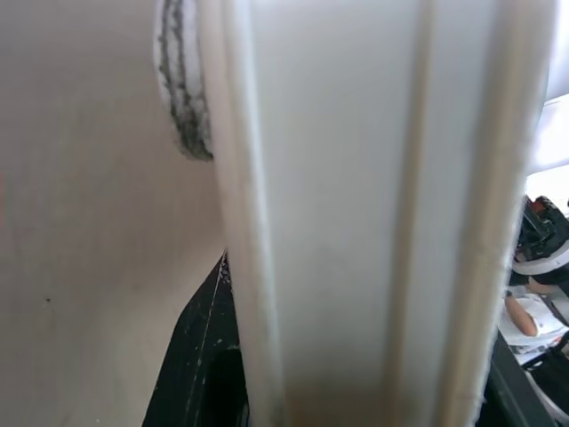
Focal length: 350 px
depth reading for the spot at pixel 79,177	11.6 centimeters
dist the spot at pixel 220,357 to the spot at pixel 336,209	3.3 centimeters
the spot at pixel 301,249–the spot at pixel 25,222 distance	8.7 centimeters
